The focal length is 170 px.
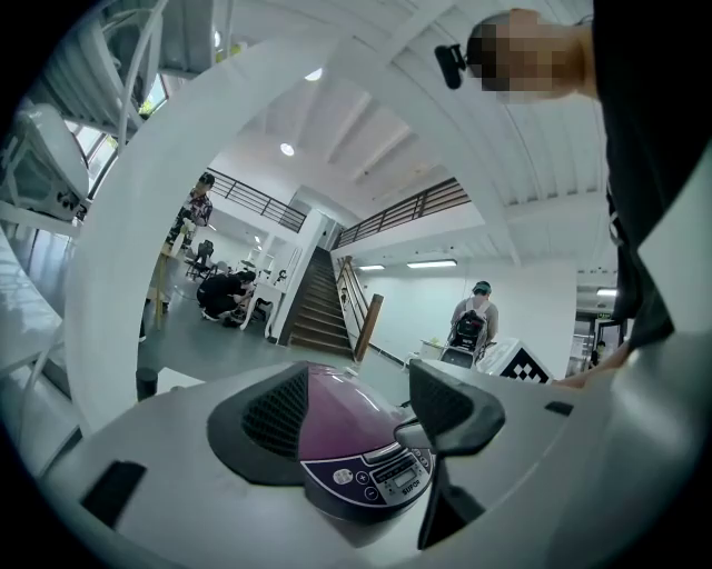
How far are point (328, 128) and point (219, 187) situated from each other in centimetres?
441.1

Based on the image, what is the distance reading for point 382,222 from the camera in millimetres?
4283

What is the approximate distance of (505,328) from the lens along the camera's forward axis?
2121mm

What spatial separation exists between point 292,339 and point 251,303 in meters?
0.803

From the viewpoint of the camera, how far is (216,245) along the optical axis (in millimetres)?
5293

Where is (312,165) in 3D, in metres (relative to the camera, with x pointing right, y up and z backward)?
(-2.021, 4.982, -6.106)

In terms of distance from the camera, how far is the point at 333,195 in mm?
6739

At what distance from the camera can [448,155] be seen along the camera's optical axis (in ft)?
3.874

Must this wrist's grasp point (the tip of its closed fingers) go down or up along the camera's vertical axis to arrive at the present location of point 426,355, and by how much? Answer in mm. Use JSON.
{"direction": "down", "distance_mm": 1197}

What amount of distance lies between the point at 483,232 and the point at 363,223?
400.6 cm

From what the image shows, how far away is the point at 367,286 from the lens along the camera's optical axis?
5741 mm

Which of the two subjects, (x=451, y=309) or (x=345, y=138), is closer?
(x=451, y=309)

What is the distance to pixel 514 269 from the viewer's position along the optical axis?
228.0 centimetres

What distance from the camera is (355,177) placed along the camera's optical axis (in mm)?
6602

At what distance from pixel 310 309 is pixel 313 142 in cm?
652.3

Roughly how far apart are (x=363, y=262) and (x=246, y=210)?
4.547 meters

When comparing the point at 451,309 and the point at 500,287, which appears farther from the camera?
the point at 451,309

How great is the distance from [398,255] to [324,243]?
482.0 cm

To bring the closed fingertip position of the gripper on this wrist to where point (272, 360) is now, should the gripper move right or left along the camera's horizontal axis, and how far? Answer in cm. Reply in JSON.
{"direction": "left", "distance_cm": 101.2}

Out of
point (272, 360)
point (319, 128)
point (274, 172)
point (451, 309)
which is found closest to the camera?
point (272, 360)

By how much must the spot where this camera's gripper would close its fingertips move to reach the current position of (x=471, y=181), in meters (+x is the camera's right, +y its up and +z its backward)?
(1.098, 1.061, -1.233)

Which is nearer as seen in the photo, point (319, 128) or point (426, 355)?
point (426, 355)

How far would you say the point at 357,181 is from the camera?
6895 mm

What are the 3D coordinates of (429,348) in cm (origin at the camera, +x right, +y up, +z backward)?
(120.2, -113.5, -265.2)

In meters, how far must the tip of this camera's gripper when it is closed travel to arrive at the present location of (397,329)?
4.137

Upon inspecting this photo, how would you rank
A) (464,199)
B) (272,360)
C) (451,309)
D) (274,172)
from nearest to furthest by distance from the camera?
1. (272,360)
2. (464,199)
3. (451,309)
4. (274,172)

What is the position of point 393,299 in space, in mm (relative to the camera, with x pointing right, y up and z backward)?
(911, -465, -4516)
